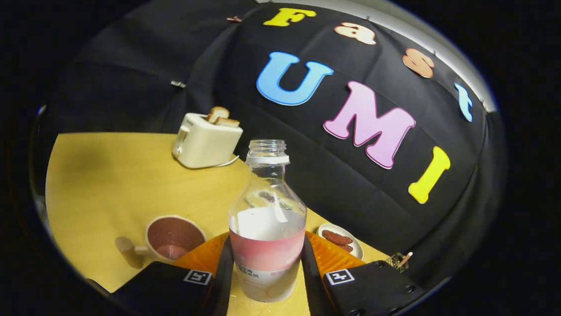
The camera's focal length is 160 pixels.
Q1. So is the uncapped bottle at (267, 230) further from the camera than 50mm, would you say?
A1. Yes

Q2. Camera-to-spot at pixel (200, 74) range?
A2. 837mm

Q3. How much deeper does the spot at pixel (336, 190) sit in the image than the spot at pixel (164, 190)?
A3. 329mm

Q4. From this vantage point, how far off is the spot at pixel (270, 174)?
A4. 105mm

